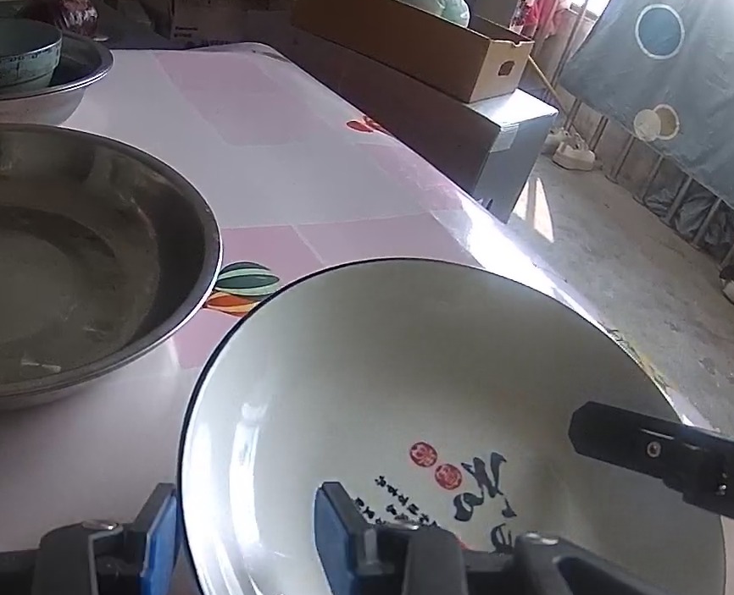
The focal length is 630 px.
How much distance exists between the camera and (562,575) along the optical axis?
8.5cm

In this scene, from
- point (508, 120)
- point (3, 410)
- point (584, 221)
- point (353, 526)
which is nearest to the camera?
point (353, 526)

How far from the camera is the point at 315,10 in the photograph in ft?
3.64

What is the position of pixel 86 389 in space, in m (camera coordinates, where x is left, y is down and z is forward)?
(0.106, 0.035, 0.221)

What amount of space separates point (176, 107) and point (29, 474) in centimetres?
34.8

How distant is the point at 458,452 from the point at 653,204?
253.3 cm

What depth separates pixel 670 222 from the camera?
236.0cm

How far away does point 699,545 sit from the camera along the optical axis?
0.17 meters

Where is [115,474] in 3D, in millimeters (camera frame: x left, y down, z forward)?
(85, 60, 197)

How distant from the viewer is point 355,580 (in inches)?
3.82

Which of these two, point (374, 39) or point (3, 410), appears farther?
point (374, 39)

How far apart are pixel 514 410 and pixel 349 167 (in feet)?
0.89

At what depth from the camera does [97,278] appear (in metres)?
0.27

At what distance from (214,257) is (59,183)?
0.362 feet

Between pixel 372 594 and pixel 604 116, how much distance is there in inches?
106.82

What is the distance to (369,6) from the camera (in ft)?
3.48

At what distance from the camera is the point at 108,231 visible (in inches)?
11.42

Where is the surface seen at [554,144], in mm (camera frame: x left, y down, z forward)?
(-790, -633, 2494)

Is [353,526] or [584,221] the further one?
[584,221]

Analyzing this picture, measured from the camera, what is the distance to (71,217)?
0.29 m

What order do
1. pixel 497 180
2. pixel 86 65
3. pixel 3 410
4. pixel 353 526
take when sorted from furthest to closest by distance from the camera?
pixel 497 180, pixel 86 65, pixel 3 410, pixel 353 526

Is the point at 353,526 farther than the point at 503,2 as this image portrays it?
No

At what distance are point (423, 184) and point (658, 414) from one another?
0.29 m
